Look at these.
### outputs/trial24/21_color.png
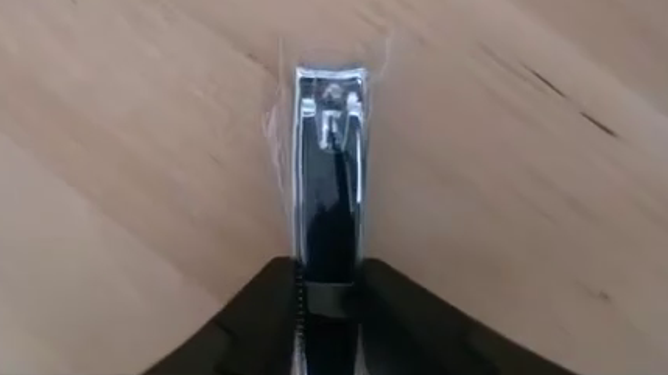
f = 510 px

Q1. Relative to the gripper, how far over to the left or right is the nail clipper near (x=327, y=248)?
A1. left: 0.1 cm

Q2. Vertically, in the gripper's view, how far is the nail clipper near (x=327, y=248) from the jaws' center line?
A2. up: 1.3 cm

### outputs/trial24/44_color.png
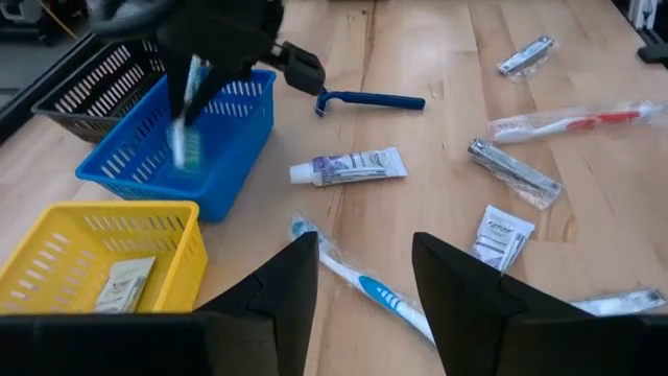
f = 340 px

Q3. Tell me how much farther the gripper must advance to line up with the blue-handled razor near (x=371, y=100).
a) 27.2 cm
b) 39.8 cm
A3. a) 27.2 cm

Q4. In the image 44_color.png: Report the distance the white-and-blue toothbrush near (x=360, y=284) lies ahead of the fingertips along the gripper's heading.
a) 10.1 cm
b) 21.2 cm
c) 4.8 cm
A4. a) 10.1 cm

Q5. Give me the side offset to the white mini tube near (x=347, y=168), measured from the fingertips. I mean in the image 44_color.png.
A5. left: 0.2 cm

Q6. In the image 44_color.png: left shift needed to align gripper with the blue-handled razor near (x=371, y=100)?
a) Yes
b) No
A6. b) No

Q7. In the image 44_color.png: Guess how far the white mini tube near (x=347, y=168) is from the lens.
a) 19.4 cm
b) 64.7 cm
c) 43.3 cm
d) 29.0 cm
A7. d) 29.0 cm

